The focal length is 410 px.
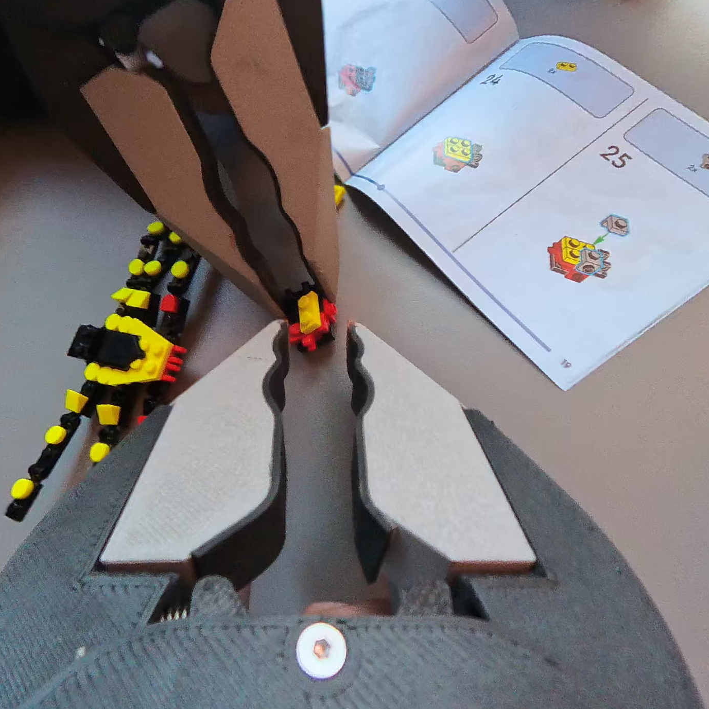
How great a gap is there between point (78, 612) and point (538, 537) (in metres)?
0.070

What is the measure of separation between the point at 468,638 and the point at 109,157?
0.162 metres

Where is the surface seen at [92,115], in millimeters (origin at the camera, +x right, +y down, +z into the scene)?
(-85, -77, 128)

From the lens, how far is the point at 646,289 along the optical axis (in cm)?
15.0

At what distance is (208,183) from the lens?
0.475 feet

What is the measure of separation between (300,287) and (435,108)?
0.105 metres

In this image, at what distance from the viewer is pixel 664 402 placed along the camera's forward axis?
137 mm

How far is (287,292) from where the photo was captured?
0.563 feet

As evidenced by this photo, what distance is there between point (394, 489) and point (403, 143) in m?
0.168

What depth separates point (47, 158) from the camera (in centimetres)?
27.9

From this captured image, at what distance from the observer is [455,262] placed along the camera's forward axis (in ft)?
0.551

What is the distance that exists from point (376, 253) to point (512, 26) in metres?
0.121

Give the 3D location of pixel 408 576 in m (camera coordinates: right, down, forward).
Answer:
(0.008, 0.037, 0.069)

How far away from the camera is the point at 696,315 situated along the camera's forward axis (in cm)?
14.4

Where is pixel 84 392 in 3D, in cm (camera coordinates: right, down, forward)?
(-12.5, 1.7, 18.0)

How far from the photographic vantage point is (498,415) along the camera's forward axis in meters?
0.147

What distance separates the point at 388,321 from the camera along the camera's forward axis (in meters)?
0.170
